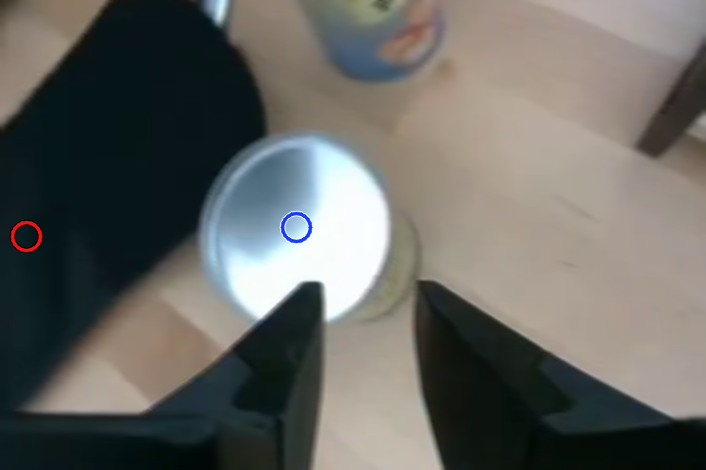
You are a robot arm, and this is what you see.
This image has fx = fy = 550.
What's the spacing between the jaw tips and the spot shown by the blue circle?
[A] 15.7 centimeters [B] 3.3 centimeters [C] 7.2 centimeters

C

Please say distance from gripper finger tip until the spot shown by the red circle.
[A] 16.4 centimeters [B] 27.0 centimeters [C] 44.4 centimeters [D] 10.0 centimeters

B

